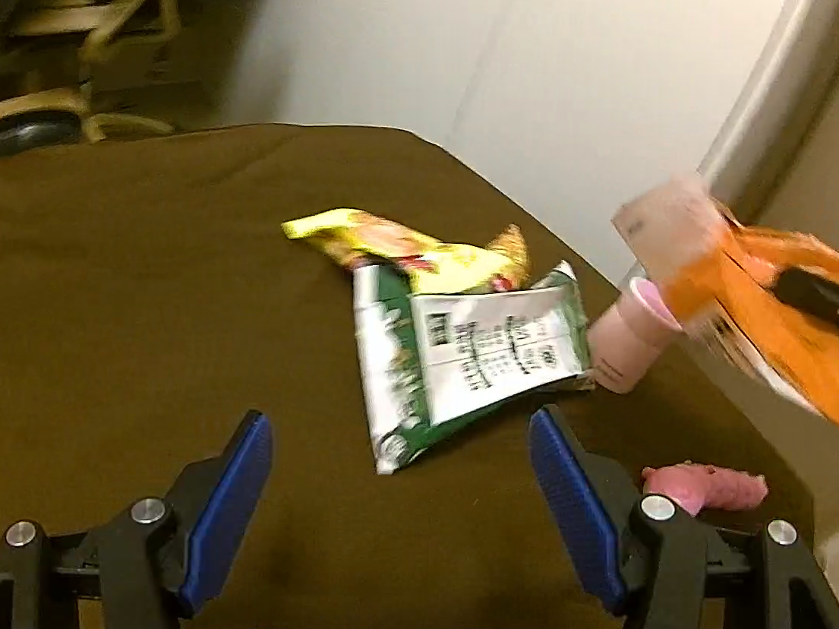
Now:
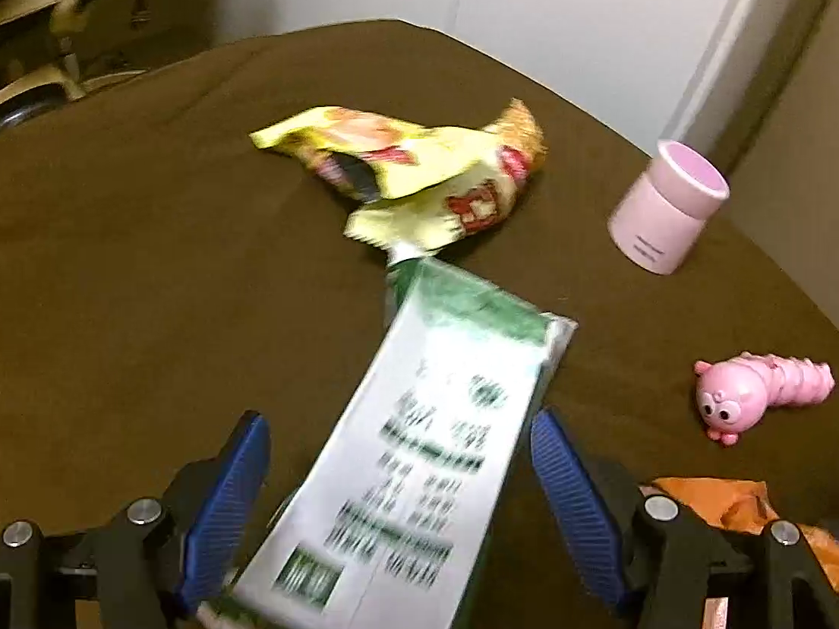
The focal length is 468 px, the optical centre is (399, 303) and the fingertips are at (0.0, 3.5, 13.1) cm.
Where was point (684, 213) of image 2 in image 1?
[645, 342]
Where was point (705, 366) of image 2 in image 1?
[651, 471]
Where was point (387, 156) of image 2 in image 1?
[412, 263]
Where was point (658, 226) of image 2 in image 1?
[621, 352]
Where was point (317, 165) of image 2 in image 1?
[350, 262]
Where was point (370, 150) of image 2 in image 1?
[397, 255]
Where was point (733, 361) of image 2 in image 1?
[677, 467]
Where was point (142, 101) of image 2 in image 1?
[176, 159]
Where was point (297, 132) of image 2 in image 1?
[329, 229]
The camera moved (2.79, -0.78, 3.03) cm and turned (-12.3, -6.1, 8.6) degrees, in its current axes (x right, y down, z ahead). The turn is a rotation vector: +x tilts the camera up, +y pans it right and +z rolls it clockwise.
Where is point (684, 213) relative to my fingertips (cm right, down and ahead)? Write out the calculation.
Match in image 1: (645, 342)
Lens distortion: too large to triangulate
Estimated depth ~ 21.8 cm
Right of the camera ~ 15.6 cm
Down from the camera ~ -5.0 cm
From the fingertips = (right, down, depth) - fingertips = (15.6, -5.0, 21.8) - (0.0, 3.5, 13.1) = (15.6, -8.5, 8.7) cm
Would closing now pinch that exact spot? no
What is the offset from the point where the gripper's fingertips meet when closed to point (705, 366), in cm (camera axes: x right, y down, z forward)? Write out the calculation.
Match in image 1: (651, 471)
Lens distortion: too large to triangulate
Estimated depth ~ 19.3 cm
Right of the camera ~ 15.1 cm
Down from the camera ~ 3.1 cm
From the fingertips = (right, down, depth) - fingertips = (15.1, 3.1, 19.3) - (0.0, 3.5, 13.1) = (15.1, -0.4, 6.2) cm
Would closing now pinch that exact spot? no
